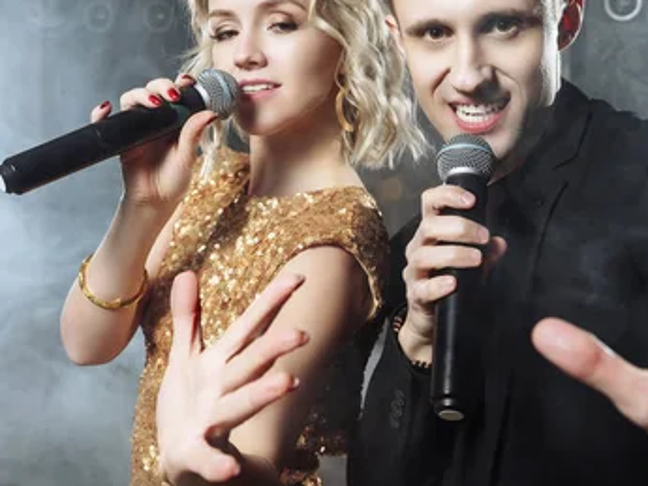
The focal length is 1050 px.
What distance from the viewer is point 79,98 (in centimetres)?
180

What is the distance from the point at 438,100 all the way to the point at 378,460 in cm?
43

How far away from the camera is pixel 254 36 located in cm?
131

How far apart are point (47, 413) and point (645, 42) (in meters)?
1.19

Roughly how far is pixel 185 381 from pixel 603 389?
415mm

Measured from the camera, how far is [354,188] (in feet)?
4.32

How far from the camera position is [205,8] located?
140 cm

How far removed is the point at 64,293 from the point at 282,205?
676mm

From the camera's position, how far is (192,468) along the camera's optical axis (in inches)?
38.5

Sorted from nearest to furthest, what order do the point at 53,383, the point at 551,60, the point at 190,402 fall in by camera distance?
the point at 190,402
the point at 551,60
the point at 53,383

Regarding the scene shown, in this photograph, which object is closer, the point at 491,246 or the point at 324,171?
the point at 491,246

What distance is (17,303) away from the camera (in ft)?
6.34

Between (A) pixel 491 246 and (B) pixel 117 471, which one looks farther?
(B) pixel 117 471

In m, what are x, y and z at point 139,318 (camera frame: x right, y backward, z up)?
(-0.24, -1.43, -0.10)

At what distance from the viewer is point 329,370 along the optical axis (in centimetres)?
125

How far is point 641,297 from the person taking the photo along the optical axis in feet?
3.99

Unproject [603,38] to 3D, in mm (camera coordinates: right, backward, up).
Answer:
(395, -1460, 290)

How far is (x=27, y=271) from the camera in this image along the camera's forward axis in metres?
1.90

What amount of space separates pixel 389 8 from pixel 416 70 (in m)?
0.12

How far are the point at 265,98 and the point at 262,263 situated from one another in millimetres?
208

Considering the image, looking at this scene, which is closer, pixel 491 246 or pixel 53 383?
pixel 491 246

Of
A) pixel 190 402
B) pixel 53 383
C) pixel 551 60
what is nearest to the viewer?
pixel 190 402

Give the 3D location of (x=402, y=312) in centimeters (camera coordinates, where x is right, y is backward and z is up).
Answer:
(9, -124, -8)
